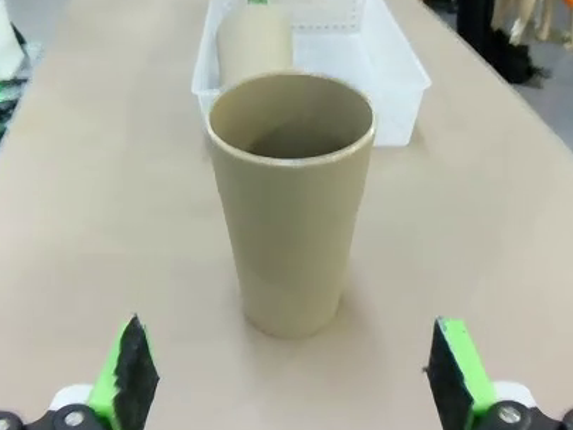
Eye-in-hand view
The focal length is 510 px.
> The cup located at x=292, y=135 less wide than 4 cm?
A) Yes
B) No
B)
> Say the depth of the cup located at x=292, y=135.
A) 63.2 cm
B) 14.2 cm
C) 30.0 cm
C)
